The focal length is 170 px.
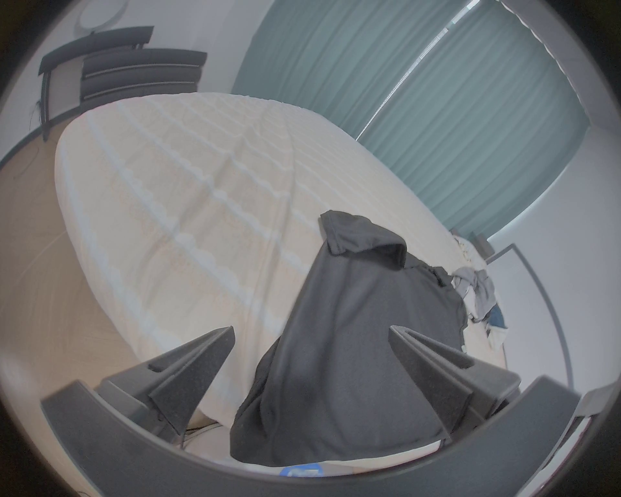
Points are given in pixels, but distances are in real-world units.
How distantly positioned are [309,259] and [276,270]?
49mm

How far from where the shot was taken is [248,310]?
5.55 inches

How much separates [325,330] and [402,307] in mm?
168

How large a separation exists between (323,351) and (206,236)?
0.538ft

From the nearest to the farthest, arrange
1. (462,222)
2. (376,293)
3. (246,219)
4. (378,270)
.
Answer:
(246,219) → (376,293) → (378,270) → (462,222)

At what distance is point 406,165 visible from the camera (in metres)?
1.304

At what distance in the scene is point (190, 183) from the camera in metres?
0.177

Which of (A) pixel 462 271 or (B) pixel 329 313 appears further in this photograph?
(A) pixel 462 271

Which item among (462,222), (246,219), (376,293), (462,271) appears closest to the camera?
(246,219)

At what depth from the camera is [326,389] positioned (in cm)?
12.5

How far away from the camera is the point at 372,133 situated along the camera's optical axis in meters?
1.271

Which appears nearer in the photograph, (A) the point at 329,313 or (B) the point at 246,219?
(A) the point at 329,313

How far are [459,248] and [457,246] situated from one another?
4.3 cm

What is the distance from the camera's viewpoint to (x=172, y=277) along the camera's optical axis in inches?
4.68

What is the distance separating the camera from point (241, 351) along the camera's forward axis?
0.388 feet

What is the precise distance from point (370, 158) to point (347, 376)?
1.094 m

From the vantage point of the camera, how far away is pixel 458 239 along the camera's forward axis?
112.7 centimetres

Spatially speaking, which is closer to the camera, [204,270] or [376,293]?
[204,270]

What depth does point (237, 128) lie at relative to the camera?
30.8cm

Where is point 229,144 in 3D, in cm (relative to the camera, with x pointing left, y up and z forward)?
(14.9, 19.2, 26.0)

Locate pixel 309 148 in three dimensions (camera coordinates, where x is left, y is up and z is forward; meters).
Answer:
(0.002, 0.291, 0.444)

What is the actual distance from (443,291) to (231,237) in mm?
522

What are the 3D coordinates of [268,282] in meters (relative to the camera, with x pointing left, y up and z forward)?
(0.042, -0.034, 0.166)
